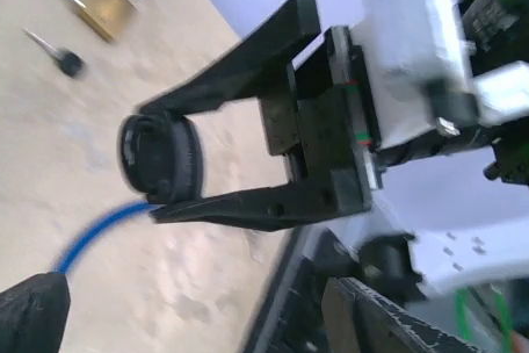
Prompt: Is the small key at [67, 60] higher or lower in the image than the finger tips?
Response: higher

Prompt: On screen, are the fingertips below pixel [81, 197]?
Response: yes

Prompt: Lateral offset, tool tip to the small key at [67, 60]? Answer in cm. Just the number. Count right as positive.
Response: -14

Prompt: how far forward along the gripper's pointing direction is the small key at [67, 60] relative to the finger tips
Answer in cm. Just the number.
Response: 36

